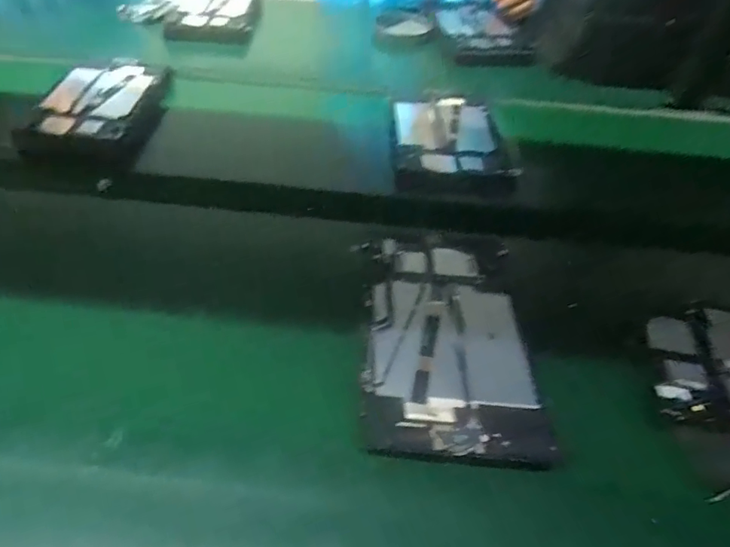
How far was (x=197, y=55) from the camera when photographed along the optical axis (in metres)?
0.92

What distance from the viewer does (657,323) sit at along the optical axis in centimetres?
49.0

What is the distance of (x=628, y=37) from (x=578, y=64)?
3.54 inches

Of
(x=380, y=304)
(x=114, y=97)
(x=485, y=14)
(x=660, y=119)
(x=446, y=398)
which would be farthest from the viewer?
(x=485, y=14)

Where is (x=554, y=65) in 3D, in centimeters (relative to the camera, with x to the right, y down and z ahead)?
(35.3, -39.1, 103.0)

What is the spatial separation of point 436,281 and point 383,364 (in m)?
0.12

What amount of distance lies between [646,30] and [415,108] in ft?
1.42

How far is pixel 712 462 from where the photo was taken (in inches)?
16.20

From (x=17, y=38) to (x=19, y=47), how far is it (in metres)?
0.02

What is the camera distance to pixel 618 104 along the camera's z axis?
0.92 metres

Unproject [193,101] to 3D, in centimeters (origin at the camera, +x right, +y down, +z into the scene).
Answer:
(-31.7, -31.4, 90.6)

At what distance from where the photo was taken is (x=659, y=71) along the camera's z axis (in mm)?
925

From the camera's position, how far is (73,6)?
3.837ft

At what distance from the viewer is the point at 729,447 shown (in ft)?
1.35

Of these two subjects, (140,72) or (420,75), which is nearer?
(140,72)

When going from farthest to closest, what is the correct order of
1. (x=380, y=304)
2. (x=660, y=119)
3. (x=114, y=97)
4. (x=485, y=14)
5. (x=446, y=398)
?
(x=485, y=14), (x=660, y=119), (x=114, y=97), (x=380, y=304), (x=446, y=398)

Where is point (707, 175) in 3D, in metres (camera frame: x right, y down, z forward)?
(0.490, -0.138, 0.801)

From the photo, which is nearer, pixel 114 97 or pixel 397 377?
pixel 397 377

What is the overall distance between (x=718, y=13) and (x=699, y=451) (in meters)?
0.74

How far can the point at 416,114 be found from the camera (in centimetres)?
76.9

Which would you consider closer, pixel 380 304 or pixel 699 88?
pixel 380 304

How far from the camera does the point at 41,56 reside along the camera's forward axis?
3.868 ft

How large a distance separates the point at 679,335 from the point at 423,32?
0.72 m
